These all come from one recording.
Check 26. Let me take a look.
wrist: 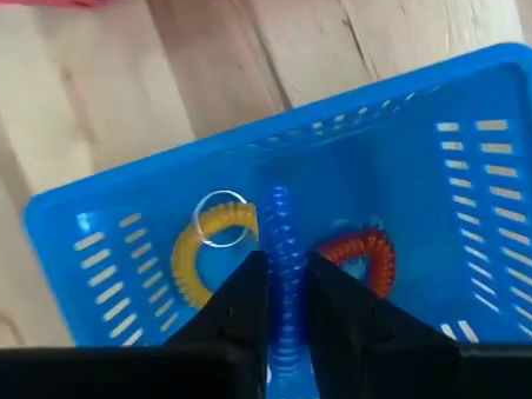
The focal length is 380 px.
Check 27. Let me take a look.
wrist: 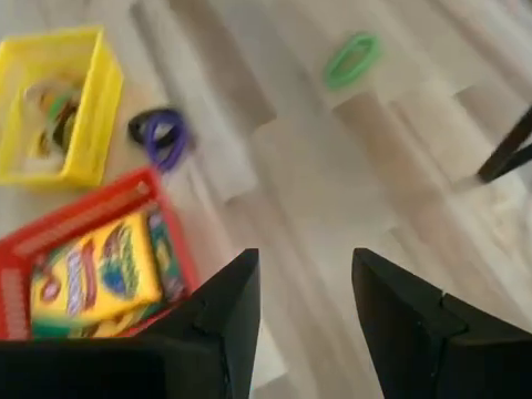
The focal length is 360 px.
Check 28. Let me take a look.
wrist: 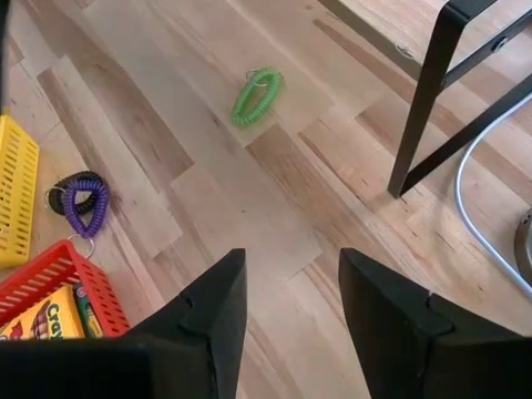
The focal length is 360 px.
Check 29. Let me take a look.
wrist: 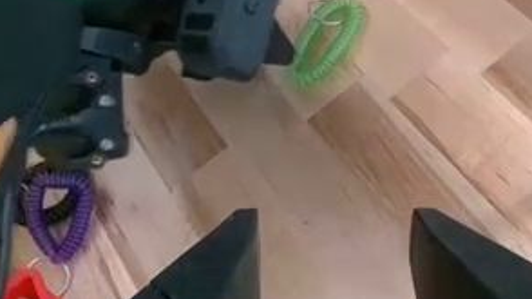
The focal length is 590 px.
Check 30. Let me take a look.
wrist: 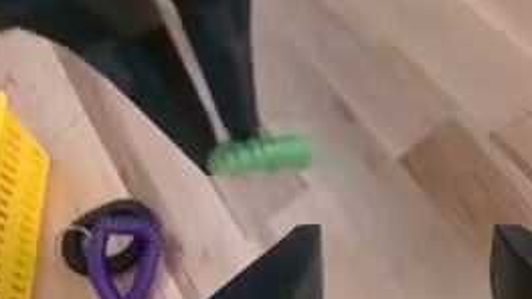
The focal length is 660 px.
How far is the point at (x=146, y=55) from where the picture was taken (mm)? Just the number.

205

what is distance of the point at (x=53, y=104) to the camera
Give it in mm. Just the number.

460

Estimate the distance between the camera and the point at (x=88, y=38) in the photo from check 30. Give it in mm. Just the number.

199

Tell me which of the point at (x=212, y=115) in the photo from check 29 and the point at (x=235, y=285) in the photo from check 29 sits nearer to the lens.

point at (x=235, y=285) in the photo from check 29

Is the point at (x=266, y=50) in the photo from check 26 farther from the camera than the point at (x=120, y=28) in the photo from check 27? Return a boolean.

false

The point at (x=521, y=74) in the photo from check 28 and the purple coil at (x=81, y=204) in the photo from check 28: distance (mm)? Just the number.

403

